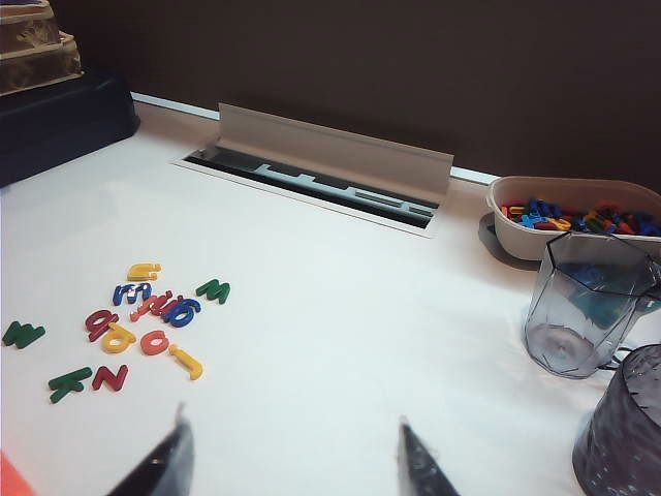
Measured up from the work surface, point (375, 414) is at 0.0 centimeters.
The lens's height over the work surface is 32.6 centimeters.
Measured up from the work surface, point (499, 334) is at 0.0 centimeters.
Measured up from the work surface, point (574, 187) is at 5.6 centimeters.
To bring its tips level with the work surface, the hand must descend 23.8 centimeters.
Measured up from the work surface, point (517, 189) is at 5.2 centimeters.
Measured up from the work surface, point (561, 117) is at 11.8 centimeters.
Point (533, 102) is 13.0 centimeters above the work surface.
